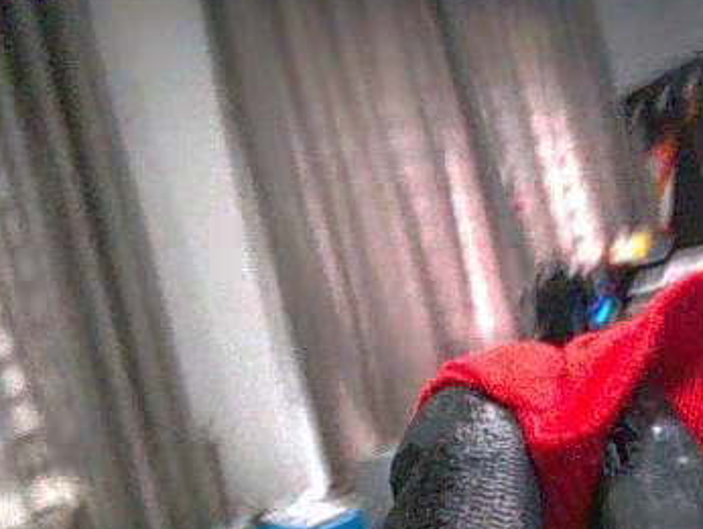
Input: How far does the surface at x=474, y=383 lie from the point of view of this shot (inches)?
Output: Its depth is about 3.1 inches.
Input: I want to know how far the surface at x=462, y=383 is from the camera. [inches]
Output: Approximately 3.2 inches.
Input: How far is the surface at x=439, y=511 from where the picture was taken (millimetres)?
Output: Estimated at 63 millimetres.
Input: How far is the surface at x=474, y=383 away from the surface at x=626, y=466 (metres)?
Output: Around 0.019 metres.
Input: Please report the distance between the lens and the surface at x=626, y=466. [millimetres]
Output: It's 66 millimetres away.
